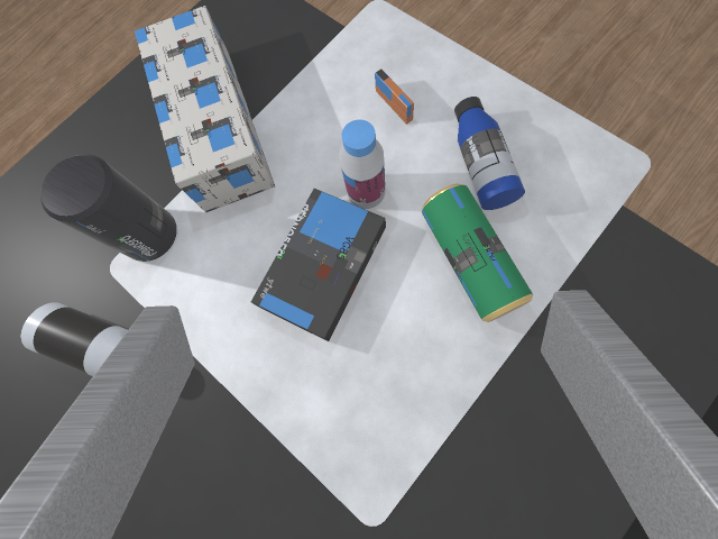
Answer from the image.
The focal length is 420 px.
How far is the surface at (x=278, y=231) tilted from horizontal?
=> Approx. 0°
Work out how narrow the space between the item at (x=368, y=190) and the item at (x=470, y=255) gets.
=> Approx. 1.9in
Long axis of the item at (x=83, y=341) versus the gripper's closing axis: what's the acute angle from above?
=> Approx. 22°
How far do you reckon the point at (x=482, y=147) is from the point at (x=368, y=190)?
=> Approx. 5.0in
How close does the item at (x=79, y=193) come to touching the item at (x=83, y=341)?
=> Approx. 2.8in
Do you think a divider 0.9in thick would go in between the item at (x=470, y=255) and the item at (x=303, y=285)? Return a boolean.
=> True
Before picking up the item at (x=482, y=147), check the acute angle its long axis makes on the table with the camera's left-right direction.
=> Approx. 76°
